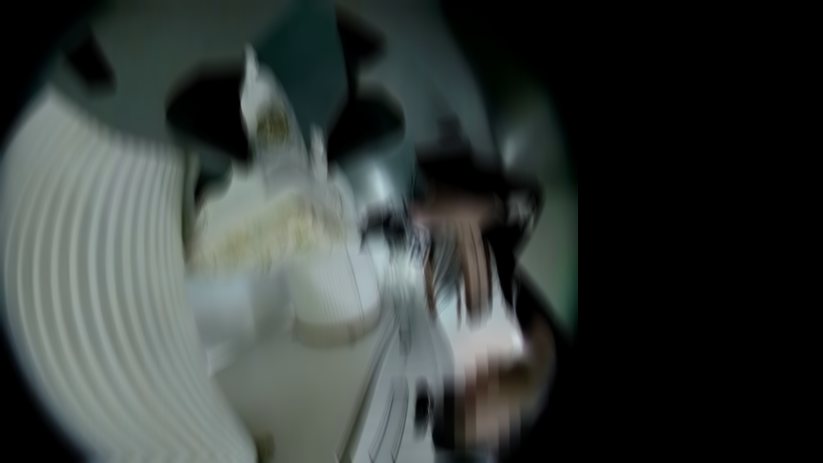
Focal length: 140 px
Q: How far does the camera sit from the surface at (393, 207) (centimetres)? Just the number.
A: 28.3
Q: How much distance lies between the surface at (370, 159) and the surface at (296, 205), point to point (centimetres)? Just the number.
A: 5.3
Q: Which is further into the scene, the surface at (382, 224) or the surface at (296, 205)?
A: surface at (382, 224)
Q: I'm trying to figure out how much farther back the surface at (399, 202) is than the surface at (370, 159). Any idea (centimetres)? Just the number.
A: 21.5
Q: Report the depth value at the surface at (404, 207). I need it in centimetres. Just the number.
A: 27.3
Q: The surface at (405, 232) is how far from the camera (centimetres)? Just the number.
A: 25.7
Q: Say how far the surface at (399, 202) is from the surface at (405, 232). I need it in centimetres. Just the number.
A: 7.5
